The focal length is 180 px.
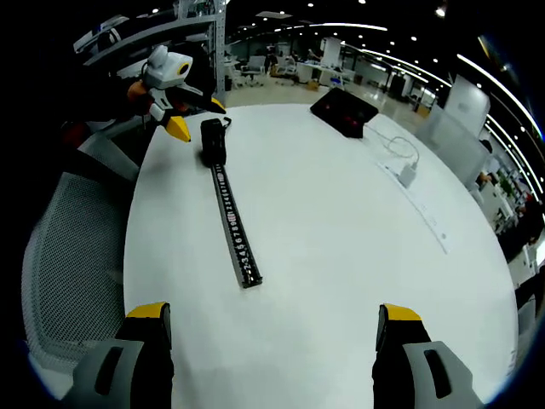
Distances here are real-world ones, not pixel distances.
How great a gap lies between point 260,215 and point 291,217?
48 mm

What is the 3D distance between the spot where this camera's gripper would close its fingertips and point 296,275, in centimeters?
10.0

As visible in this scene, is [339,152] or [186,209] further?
[339,152]

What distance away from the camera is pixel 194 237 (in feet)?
0.80

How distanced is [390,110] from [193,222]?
4807 mm

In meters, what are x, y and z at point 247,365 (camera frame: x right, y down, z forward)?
(-0.030, 0.164, 0.150)

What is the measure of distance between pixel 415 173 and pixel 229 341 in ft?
1.59

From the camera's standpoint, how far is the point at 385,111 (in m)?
2.95

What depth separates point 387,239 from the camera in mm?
265

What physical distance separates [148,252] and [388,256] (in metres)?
0.38

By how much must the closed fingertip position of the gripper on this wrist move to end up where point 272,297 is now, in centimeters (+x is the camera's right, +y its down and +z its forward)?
(-0.7, 3.5, 7.7)

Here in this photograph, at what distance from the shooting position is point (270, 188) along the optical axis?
1.013 ft

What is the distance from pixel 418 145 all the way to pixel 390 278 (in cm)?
71.7

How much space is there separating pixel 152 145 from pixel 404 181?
27.10 inches

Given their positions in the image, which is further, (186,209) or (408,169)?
(408,169)

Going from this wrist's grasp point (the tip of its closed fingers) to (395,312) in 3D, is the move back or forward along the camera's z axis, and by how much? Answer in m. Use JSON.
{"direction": "back", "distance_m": 0.046}

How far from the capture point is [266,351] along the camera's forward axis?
0.16 m

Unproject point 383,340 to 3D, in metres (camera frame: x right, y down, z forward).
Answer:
(0.057, 0.065, 0.066)

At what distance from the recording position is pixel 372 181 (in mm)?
351

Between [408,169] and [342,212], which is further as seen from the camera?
[408,169]

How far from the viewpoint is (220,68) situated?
31.28 inches

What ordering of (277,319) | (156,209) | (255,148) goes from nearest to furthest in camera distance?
(277,319)
(156,209)
(255,148)

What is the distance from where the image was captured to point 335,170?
0.36 meters

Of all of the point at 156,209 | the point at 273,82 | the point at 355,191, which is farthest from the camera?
the point at 273,82

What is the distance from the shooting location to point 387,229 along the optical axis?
27.7cm

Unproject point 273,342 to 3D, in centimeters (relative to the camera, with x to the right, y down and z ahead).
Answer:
(-0.1, 14.1, 17.0)

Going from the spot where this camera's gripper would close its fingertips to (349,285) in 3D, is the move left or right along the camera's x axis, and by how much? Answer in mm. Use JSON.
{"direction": "right", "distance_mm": 97}
